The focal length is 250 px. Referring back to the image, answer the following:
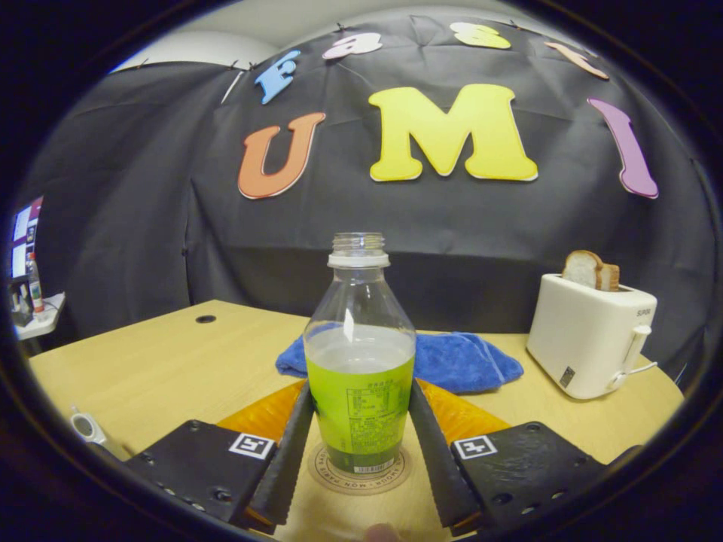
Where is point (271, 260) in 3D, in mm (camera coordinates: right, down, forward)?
(-245, -32, 627)

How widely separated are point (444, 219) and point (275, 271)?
45.2 centimetres

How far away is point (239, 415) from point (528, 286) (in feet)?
1.62

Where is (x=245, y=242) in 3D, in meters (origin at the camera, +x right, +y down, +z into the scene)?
(-0.351, -0.101, 0.666)

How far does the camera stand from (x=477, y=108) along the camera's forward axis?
1.243ft

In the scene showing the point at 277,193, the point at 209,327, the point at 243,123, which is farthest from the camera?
the point at 243,123

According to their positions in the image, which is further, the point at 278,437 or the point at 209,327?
the point at 209,327

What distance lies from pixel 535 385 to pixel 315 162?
706 mm

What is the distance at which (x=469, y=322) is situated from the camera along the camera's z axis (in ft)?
1.50

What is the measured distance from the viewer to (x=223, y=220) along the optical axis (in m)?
0.71

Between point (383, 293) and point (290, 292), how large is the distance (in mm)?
541

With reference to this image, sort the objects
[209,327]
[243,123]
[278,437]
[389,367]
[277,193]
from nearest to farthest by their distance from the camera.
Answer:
1. [278,437]
2. [389,367]
3. [209,327]
4. [277,193]
5. [243,123]

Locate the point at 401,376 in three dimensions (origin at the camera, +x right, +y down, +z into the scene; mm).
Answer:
(19, 58, 106)

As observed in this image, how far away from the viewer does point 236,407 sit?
222 mm

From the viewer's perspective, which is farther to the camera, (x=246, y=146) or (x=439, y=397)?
(x=246, y=146)

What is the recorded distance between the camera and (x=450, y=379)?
0.919 feet

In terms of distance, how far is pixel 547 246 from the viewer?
1.171ft

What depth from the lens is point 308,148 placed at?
572 millimetres

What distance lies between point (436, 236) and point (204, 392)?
1.618ft

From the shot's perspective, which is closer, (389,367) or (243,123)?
(389,367)

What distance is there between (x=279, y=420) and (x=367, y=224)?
464mm

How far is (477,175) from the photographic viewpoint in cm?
40.3

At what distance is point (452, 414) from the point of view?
0.09m
